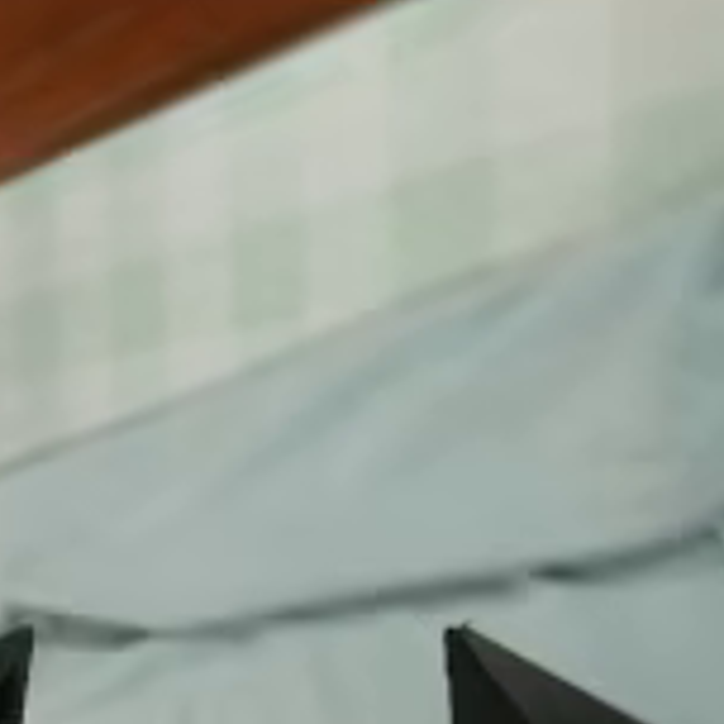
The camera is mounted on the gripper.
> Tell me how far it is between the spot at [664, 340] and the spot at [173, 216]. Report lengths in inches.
8.4 in
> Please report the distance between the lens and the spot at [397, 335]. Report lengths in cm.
35.8 cm
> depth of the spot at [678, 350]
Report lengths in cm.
29.6 cm
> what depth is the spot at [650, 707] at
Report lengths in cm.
30.0 cm
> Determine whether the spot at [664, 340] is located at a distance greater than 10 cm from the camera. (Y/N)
Y
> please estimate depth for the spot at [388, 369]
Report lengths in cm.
36.0 cm
